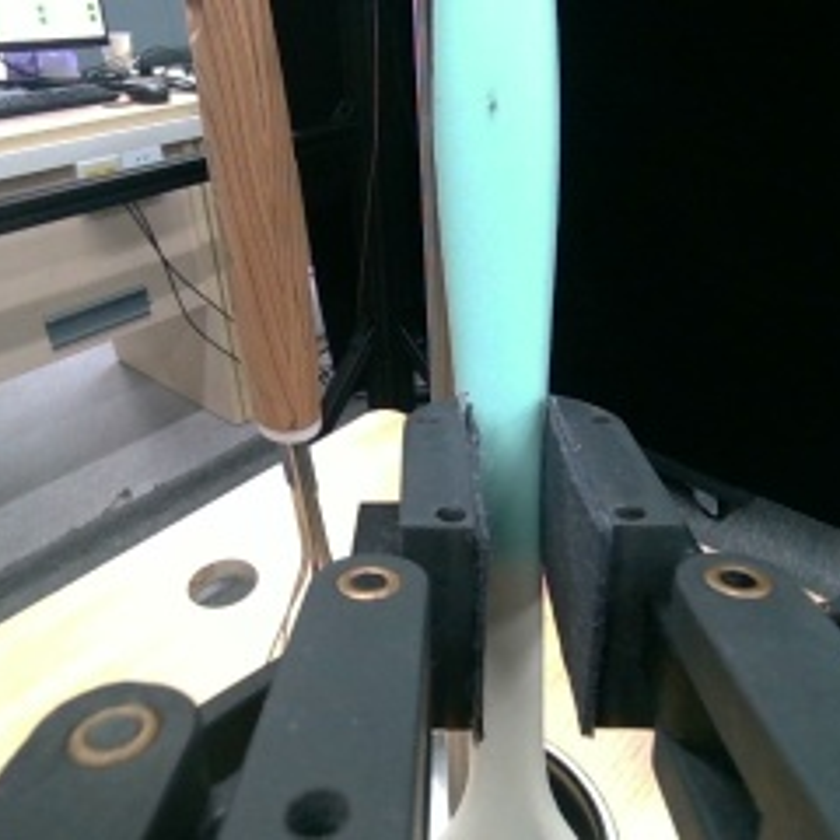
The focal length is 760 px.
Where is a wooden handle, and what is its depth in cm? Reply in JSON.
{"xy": [257, 211], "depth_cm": 15.6}
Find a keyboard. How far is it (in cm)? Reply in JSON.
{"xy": [1, 110], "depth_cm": 140.6}
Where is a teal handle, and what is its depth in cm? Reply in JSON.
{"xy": [491, 225], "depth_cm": 9.2}
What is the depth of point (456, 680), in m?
0.080
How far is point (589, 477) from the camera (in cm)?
8.4
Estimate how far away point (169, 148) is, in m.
1.417
